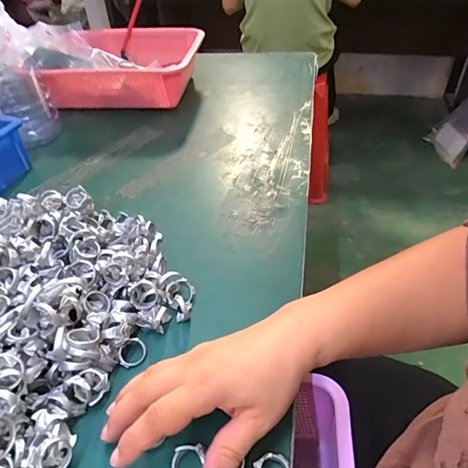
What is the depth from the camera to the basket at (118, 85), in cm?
71.5
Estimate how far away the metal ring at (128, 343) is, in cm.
32.6
